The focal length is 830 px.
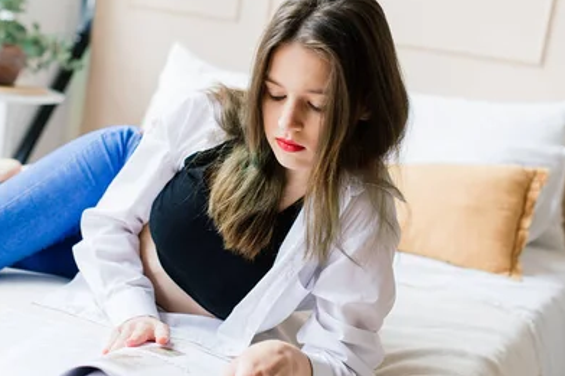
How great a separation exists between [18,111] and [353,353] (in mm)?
2364

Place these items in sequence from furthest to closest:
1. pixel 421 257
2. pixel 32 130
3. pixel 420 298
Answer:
pixel 32 130 → pixel 421 257 → pixel 420 298

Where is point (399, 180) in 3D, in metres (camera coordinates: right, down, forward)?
(0.30, -0.02, 2.09)

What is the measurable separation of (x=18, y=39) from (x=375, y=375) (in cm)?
193

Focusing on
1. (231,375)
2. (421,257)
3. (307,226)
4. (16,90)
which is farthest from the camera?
(16,90)

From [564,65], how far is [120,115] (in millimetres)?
1721

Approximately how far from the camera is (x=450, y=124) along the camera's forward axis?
2.40 m

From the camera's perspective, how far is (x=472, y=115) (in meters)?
2.40

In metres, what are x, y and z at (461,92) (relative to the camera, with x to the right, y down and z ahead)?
(0.57, -0.30, 2.62)

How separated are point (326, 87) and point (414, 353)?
0.56 m

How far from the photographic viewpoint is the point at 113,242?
142 centimetres

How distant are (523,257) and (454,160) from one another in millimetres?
331

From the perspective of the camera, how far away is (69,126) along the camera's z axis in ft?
11.4

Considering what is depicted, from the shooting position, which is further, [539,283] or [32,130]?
[32,130]

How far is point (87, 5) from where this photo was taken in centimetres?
337

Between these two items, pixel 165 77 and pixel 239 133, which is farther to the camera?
pixel 165 77

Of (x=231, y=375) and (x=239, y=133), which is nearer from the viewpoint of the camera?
(x=231, y=375)

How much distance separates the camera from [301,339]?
127 centimetres

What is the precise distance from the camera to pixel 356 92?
1.17 m

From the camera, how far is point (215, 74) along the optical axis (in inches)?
107

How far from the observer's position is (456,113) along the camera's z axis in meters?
2.42

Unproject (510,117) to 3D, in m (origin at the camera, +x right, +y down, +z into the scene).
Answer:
(0.66, -0.20, 2.37)

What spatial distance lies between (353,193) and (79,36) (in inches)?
93.1
